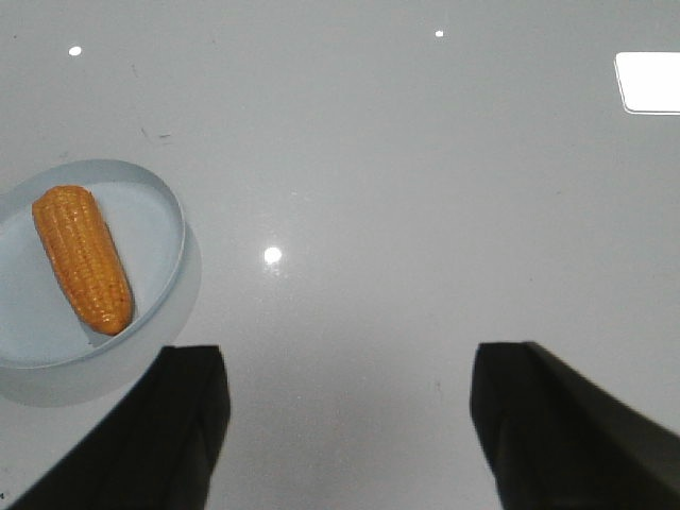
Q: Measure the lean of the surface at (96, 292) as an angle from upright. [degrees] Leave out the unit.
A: 71
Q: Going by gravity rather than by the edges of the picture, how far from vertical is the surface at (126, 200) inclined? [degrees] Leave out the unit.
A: 90
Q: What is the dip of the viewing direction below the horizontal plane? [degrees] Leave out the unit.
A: 60
